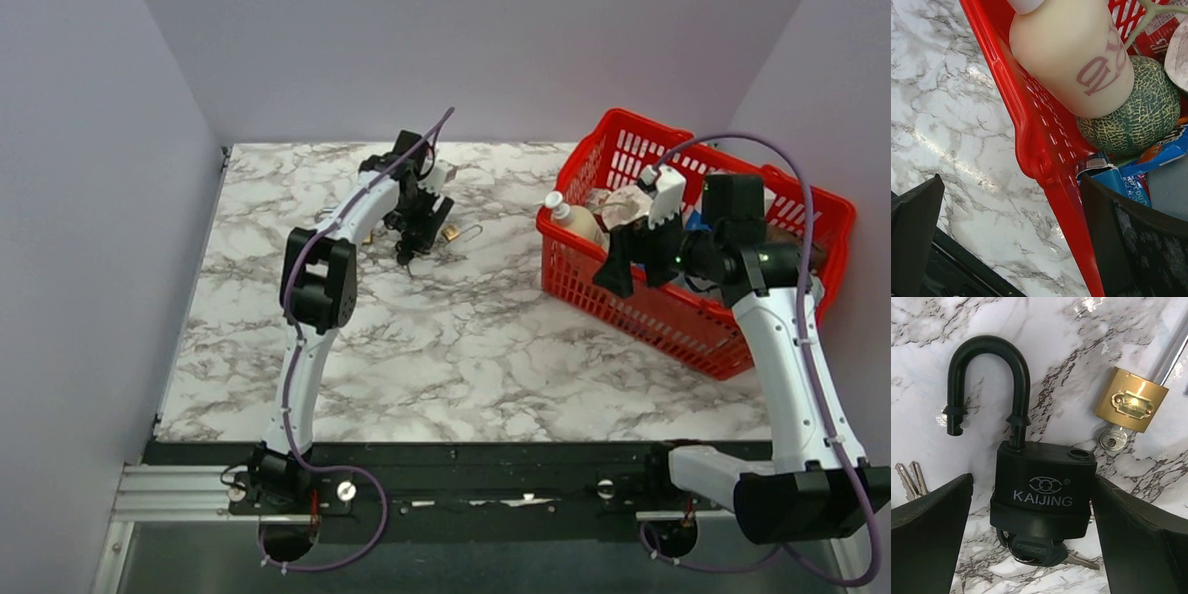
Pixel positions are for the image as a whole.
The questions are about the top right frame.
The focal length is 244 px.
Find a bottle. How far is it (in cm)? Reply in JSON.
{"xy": [1075, 56], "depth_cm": 16.9}
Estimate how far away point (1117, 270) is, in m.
0.093
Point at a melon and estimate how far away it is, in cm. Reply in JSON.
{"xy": [1137, 111], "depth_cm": 24.7}
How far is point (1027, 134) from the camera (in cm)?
14.8
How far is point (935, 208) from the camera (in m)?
0.136
